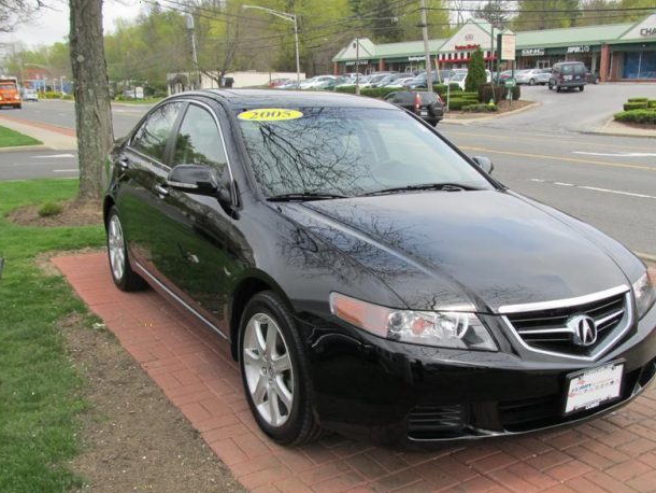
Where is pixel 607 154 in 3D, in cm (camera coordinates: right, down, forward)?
(733, -242, 1847)

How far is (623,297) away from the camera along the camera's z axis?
321cm

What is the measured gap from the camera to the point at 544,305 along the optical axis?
2.91 meters

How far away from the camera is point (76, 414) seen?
3.79 meters

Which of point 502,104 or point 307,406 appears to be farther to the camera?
point 502,104

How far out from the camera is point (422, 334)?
111 inches

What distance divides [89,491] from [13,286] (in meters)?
3.42

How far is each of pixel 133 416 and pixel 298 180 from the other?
155cm

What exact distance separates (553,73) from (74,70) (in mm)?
46046

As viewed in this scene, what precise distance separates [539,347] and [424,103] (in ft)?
72.9

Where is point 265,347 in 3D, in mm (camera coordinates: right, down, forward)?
(-304, 488, 3441)

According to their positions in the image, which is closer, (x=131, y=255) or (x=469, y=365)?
(x=469, y=365)

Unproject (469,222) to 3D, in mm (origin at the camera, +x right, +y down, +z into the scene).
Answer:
(723, -123, 3606)

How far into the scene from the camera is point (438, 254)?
318 cm

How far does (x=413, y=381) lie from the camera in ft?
9.04

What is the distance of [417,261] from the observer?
10.2 feet

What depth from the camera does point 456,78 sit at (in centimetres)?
5008

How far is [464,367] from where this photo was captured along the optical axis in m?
2.75

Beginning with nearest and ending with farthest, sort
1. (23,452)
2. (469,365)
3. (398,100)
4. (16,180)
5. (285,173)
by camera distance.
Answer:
(469,365) < (23,452) < (285,173) < (16,180) < (398,100)

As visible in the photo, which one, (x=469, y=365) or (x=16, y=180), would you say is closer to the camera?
(x=469, y=365)

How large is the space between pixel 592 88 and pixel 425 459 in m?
53.6

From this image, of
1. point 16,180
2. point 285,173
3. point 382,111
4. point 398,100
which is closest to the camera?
point 285,173

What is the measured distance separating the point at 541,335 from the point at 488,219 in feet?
3.10
